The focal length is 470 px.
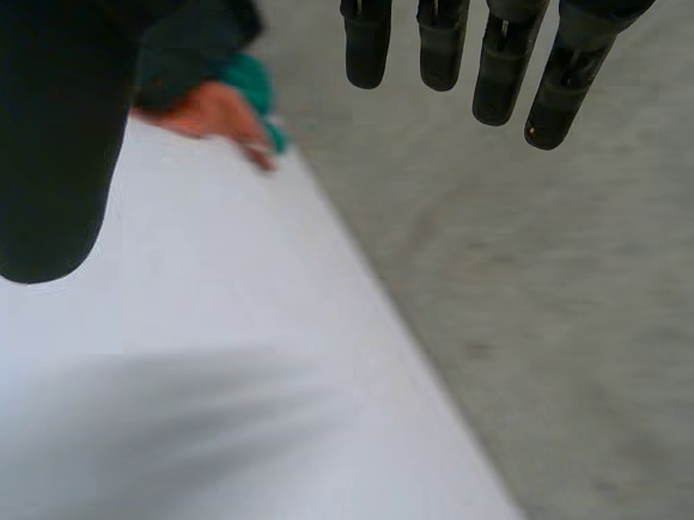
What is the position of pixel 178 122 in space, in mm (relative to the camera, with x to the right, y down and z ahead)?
(-180, -148, 503)

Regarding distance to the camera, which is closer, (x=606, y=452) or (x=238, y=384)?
(x=238, y=384)

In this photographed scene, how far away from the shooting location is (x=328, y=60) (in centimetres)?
79.2

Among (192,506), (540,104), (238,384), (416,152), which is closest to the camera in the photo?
(540,104)

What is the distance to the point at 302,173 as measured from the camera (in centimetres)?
75.0

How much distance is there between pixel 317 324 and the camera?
47.0 cm

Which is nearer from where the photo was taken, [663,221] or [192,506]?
[192,506]

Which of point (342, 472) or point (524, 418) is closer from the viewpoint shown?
point (342, 472)

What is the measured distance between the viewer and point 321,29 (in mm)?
807

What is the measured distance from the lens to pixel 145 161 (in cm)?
41.6

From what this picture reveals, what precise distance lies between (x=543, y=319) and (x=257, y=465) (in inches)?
16.38

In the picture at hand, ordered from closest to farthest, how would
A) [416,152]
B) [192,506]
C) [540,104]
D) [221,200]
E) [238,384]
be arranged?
1. [540,104]
2. [192,506]
3. [238,384]
4. [221,200]
5. [416,152]

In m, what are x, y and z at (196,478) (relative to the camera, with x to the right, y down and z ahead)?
(-0.082, 0.120, 0.259)

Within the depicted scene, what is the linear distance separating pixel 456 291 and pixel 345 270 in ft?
0.504

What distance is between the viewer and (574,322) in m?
0.564

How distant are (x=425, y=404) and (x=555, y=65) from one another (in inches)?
19.16

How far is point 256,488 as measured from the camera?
28.6cm

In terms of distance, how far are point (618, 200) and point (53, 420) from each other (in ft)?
1.923

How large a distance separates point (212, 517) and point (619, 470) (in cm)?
47.7

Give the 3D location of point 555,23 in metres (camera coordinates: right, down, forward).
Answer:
(0.274, -0.311, 0.608)

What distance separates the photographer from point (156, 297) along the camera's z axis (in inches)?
12.70

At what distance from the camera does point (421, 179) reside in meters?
0.684

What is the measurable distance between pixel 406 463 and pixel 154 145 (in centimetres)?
38.0
